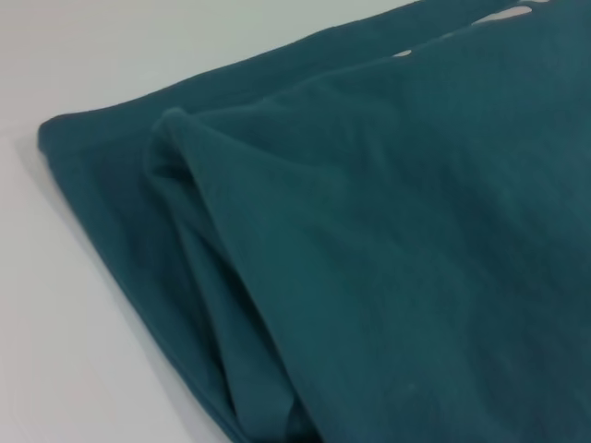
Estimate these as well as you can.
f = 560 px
quick check: the shirt at column 388, row 258 or point column 122, row 82 closer to cam? shirt at column 388, row 258
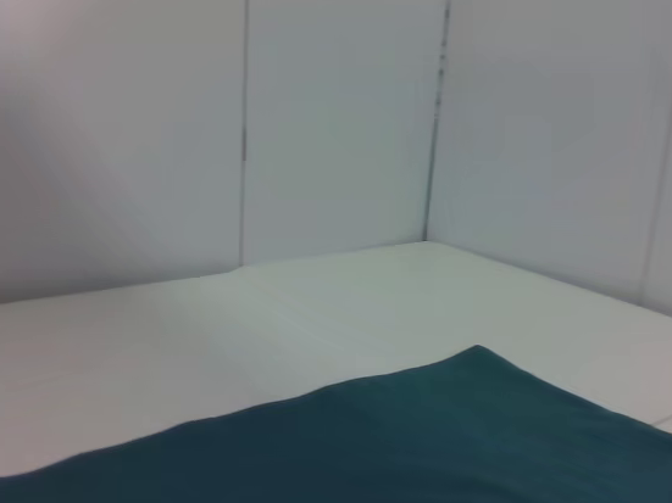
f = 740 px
quick check: point column 243, row 329 or the flat blue shirt at column 415, row 465 closer to cam? flat blue shirt at column 415, row 465
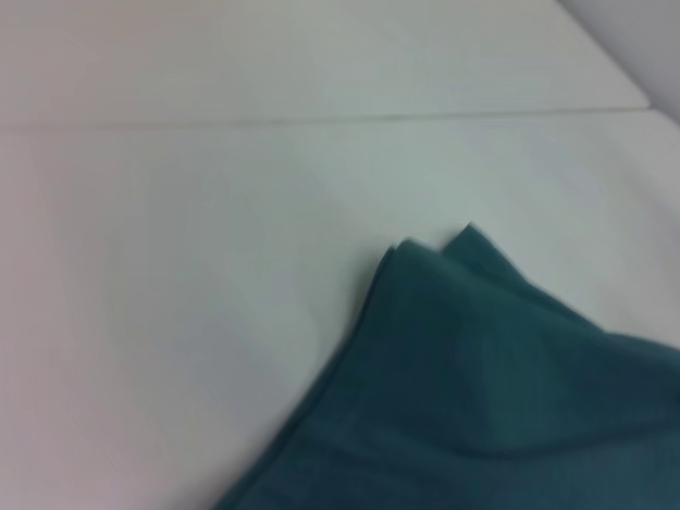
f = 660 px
quick check: point column 416, row 431 or point column 644, row 146 closer to cam? point column 416, row 431
